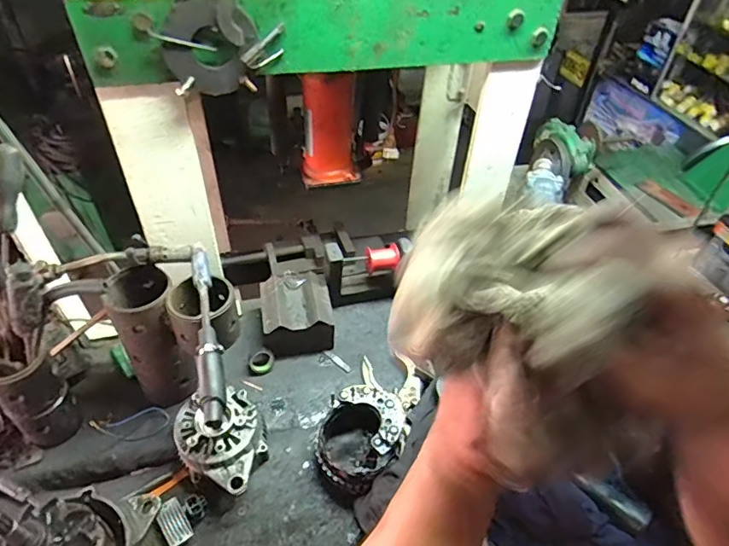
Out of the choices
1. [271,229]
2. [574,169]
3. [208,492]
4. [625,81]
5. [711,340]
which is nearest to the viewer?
[711,340]

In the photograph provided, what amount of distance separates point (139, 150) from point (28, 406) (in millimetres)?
433

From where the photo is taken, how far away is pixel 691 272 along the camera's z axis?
1065 mm

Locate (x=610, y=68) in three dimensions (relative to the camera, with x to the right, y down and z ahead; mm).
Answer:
(963, -799, 1905)

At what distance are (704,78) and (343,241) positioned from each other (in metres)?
1.353

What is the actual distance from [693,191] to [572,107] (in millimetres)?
1015

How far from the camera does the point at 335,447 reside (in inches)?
30.09

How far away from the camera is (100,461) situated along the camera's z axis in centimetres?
73.2

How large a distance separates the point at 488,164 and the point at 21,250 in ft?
2.796

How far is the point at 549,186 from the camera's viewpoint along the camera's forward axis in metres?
0.707

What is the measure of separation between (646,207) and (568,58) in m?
0.998

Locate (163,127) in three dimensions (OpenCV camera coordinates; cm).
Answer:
(-33.4, -24.2, 81.1)

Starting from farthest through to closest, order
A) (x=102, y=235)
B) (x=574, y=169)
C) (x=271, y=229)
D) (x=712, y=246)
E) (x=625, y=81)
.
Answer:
(x=102, y=235)
(x=625, y=81)
(x=271, y=229)
(x=574, y=169)
(x=712, y=246)

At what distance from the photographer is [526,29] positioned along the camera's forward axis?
81.8cm

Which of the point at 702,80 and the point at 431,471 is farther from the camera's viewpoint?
the point at 702,80

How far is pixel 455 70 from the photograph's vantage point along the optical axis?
3.771ft

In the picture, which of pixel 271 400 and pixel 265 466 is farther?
pixel 271 400

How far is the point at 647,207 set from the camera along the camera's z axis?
1.453 metres

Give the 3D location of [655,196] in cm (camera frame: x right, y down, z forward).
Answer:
(82.5, -21.7, 138.4)

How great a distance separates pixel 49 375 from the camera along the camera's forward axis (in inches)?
26.62

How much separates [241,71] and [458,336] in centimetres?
63.6

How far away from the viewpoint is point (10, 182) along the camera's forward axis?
24.12 inches

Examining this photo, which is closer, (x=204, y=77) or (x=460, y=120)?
(x=204, y=77)
